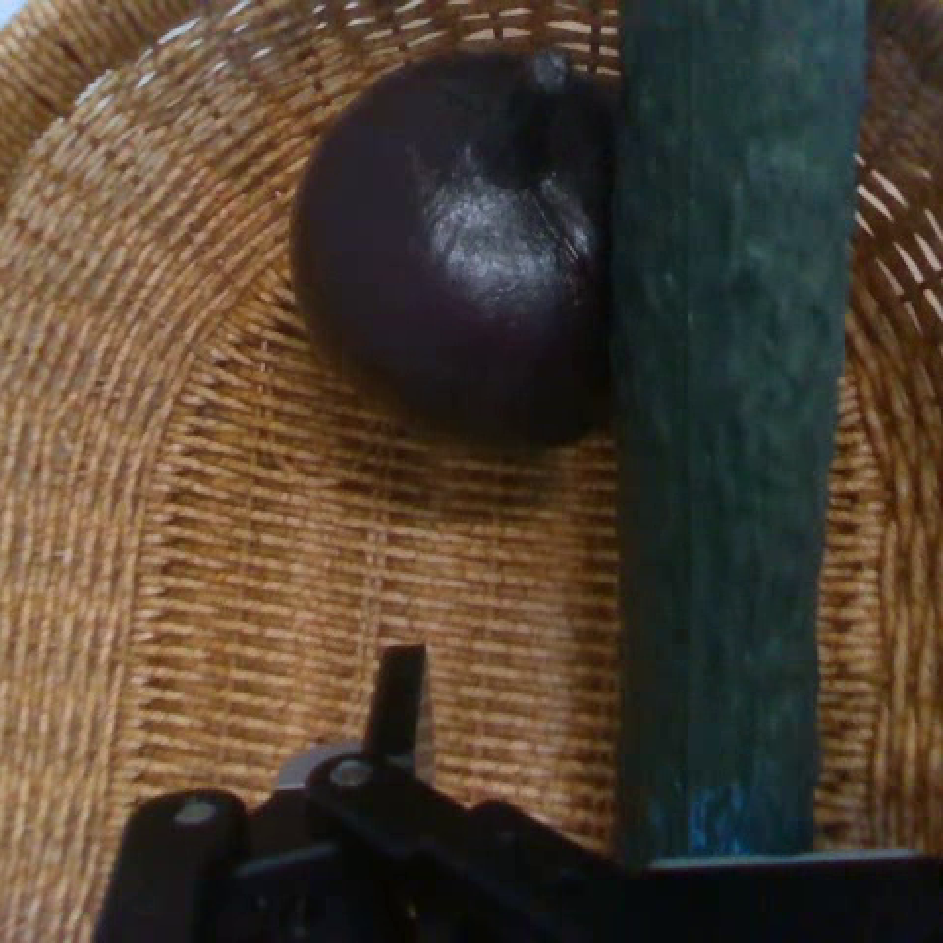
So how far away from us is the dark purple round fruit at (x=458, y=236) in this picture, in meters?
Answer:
About 0.206 meters.
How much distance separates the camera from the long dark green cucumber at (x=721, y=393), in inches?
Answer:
The camera is 7.3 inches from the long dark green cucumber at (x=721, y=393).
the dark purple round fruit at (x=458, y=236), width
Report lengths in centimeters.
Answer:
6.0 centimeters or so.
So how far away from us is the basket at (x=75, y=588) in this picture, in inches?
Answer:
The basket at (x=75, y=588) sits about 10.6 inches away.
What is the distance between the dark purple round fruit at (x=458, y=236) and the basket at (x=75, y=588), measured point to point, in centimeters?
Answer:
Just about 12.6 centimeters.
